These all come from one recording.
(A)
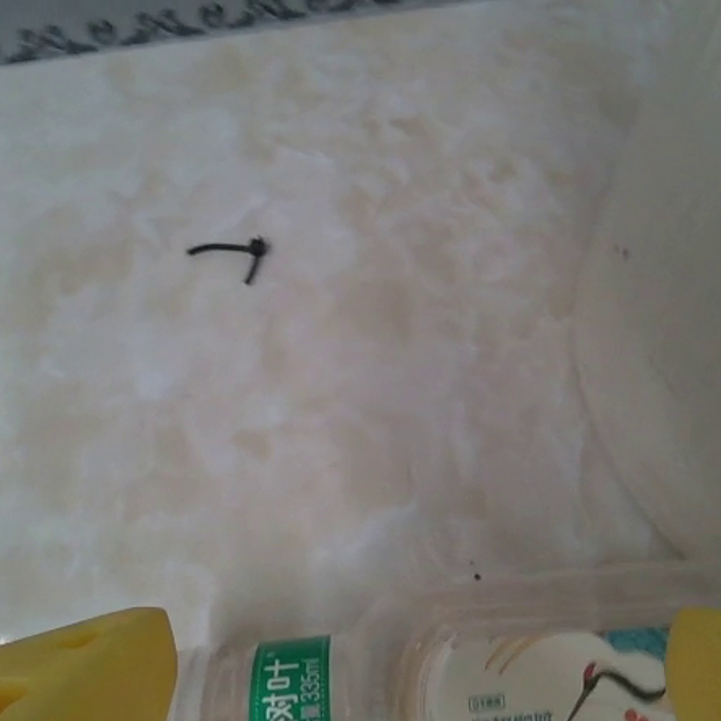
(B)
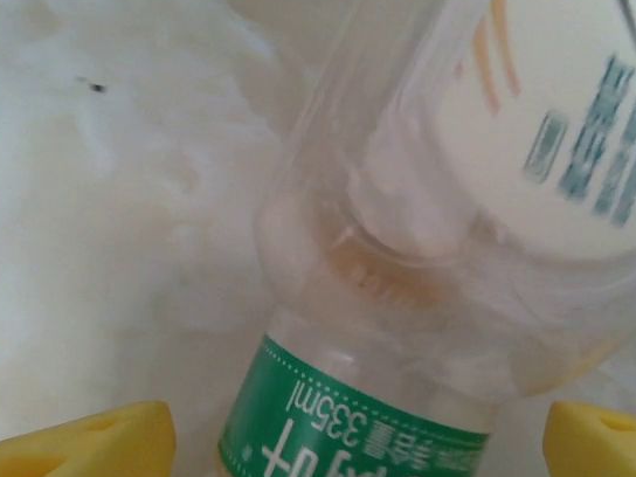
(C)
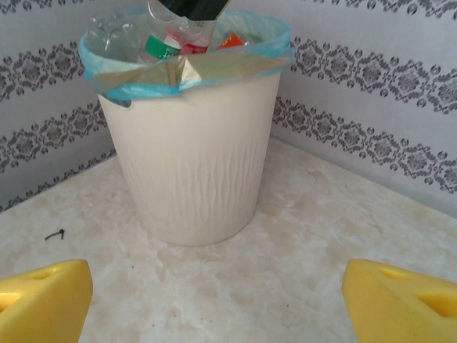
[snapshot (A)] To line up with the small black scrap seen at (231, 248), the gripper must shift left.
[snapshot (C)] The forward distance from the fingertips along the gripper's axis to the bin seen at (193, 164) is 10.5 inches.
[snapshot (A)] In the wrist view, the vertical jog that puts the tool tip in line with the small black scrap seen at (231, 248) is 0.6 inches up.
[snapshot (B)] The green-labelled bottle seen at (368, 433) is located 0.8 inches from the end effector's fingertips.
